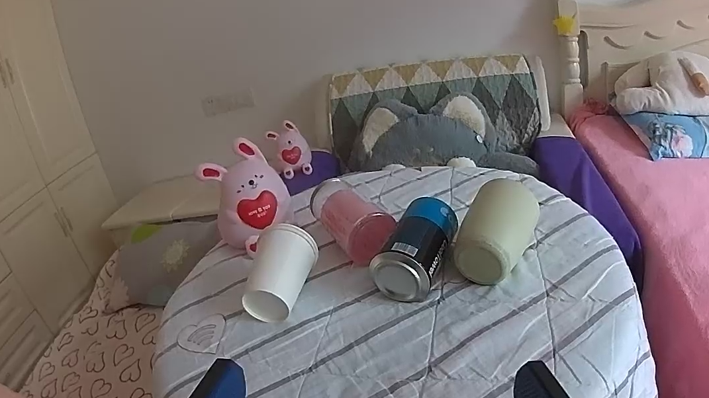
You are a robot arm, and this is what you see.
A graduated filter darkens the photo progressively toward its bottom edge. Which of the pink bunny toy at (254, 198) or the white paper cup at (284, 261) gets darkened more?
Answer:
The white paper cup.
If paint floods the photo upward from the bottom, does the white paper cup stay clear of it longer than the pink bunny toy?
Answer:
No.
